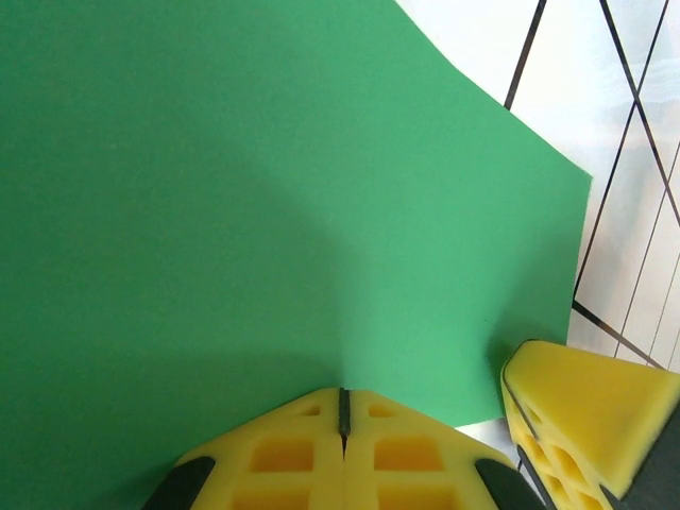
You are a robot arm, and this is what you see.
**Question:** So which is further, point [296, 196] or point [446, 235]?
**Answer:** point [446, 235]

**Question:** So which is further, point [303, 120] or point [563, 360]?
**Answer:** point [563, 360]

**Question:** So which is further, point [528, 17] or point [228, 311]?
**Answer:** point [528, 17]

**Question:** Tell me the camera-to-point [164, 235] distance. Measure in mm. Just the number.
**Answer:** 64

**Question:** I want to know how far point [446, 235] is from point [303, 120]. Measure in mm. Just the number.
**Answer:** 54

